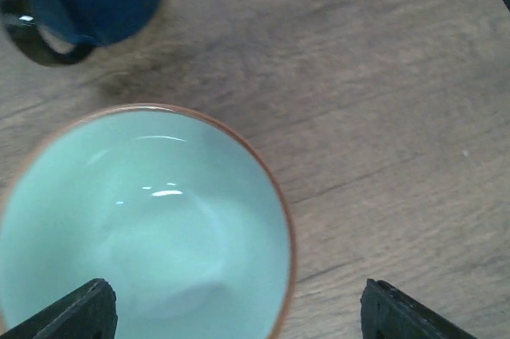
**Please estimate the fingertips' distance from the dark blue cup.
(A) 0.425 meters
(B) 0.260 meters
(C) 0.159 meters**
C

